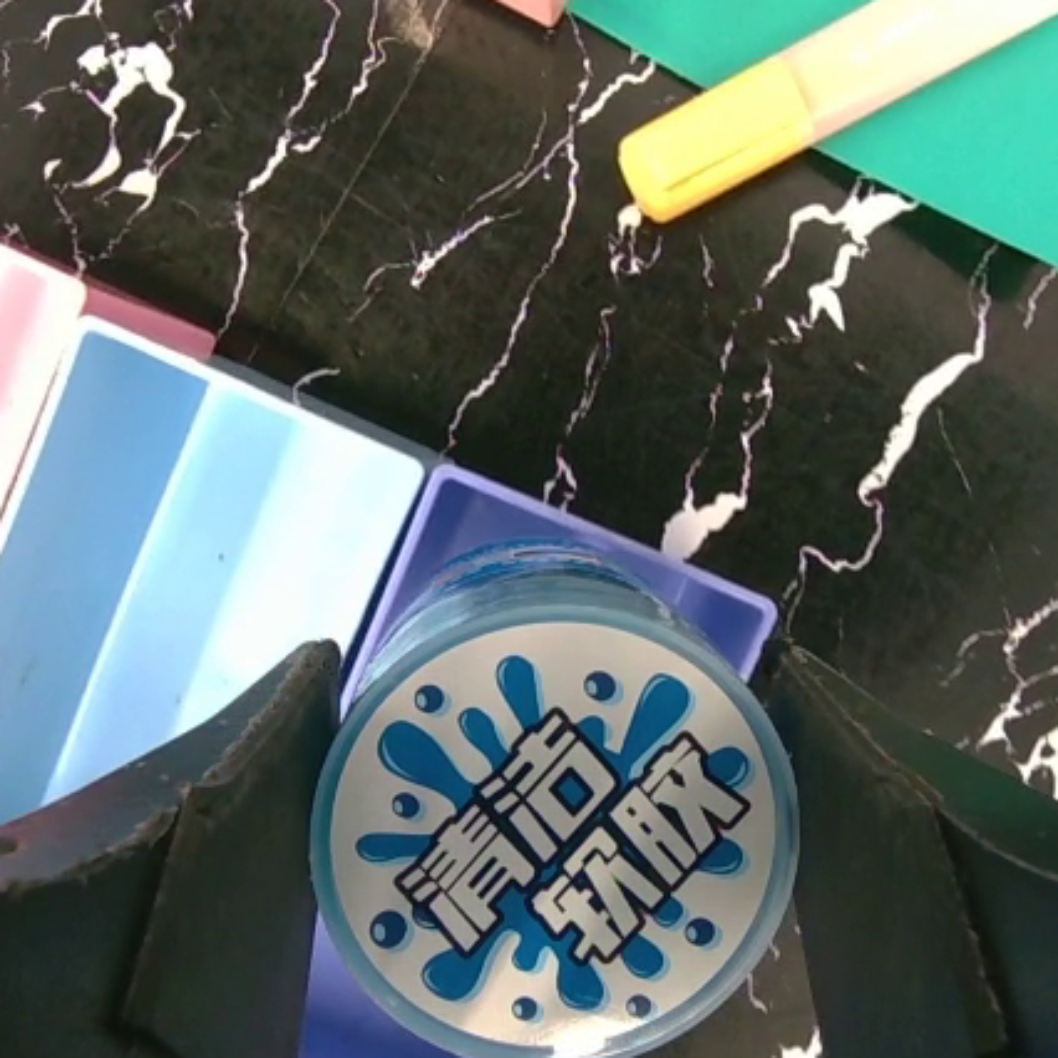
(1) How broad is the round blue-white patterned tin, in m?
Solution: 0.064
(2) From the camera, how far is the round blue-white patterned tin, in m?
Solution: 0.124
